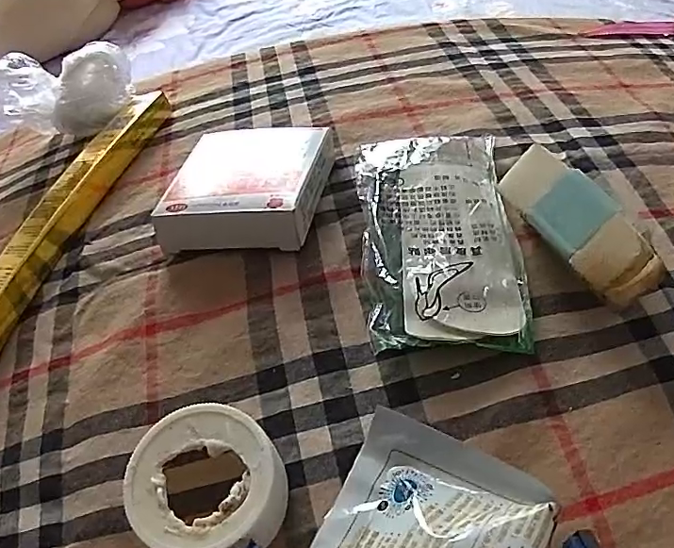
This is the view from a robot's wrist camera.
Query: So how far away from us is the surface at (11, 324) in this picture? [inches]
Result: around 7 in
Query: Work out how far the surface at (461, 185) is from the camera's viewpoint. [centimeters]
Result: around 19 cm
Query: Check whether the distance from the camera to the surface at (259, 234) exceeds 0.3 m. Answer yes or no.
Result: no
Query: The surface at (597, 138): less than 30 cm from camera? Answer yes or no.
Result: yes
